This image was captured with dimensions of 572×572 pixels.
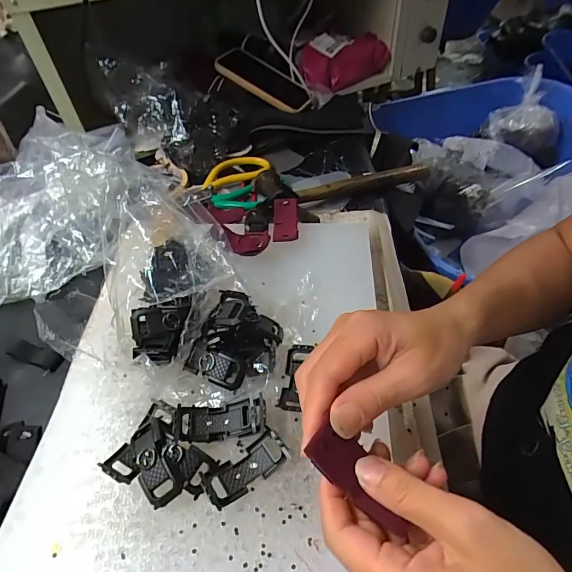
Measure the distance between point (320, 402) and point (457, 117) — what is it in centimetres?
92.4

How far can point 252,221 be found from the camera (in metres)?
0.44

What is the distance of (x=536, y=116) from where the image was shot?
2.793 feet

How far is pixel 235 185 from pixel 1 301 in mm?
312

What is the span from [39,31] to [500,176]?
0.78m

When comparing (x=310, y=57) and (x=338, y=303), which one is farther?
(x=310, y=57)

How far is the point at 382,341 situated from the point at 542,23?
2.39 m

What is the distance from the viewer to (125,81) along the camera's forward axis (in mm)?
570

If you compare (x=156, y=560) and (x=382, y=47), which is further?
(x=382, y=47)

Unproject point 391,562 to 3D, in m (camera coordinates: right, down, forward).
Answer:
(0.047, 0.122, 0.178)

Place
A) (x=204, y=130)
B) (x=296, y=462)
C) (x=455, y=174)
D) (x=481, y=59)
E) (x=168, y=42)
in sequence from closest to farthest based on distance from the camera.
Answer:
1. (x=296, y=462)
2. (x=204, y=130)
3. (x=168, y=42)
4. (x=455, y=174)
5. (x=481, y=59)

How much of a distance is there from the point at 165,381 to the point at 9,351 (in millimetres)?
200

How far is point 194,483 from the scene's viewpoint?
274 millimetres

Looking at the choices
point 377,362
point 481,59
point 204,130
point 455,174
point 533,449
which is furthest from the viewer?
point 481,59

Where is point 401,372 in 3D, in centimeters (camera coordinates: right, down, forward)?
(6.3, 4.7, 22.0)

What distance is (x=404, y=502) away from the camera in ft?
0.62

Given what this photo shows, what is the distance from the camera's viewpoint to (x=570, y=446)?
0.27 m

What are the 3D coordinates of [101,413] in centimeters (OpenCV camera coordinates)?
(-14.4, 9.9, 31.4)

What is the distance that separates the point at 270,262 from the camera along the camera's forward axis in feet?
1.31

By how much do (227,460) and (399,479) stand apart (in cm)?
13.2

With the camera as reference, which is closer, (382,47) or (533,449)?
(533,449)

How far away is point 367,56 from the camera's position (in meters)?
0.72

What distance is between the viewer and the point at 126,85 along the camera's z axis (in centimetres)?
57.8
